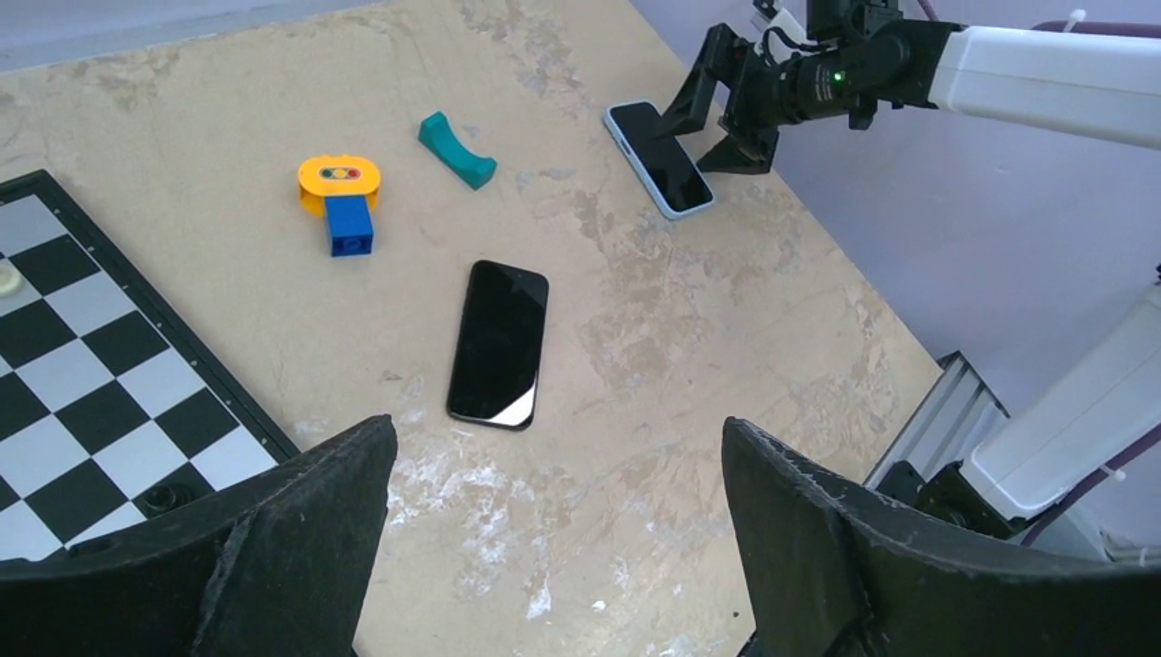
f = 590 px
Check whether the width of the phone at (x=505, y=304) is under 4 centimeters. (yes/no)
no
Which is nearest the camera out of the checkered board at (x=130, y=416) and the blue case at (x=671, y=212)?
checkered board
